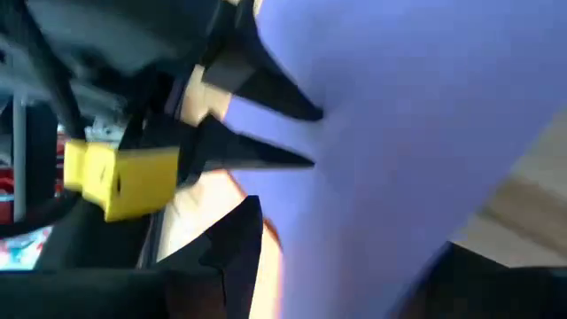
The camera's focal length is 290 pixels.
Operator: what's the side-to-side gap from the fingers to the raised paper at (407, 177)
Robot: 48 millimetres right
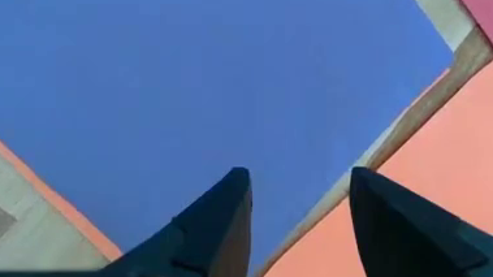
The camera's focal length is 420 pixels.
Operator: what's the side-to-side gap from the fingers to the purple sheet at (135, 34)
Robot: 81 millimetres left
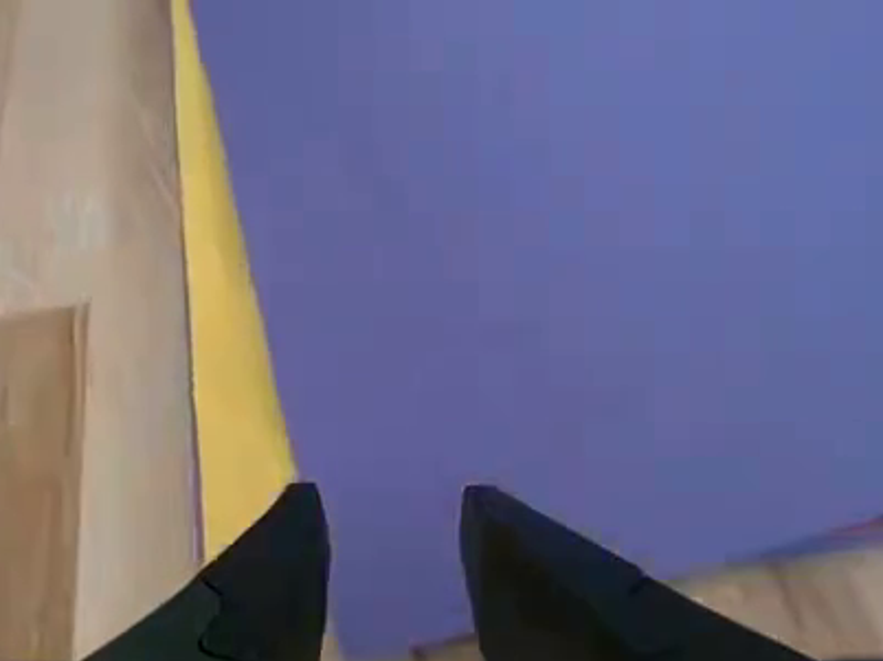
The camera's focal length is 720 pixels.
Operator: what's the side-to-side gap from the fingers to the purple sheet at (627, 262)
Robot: 51 millimetres right
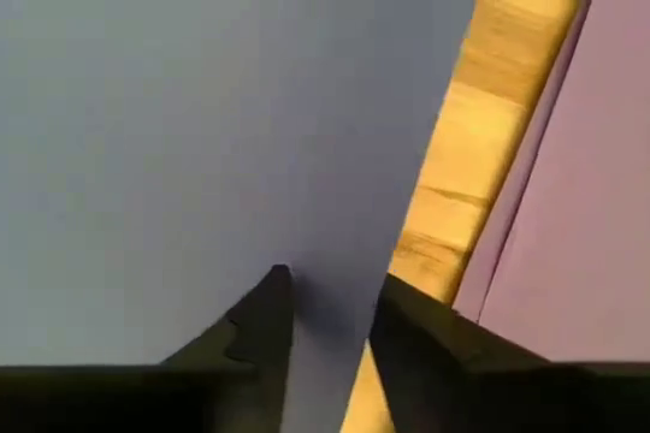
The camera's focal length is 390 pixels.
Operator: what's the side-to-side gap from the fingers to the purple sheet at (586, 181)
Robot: 99 millimetres right
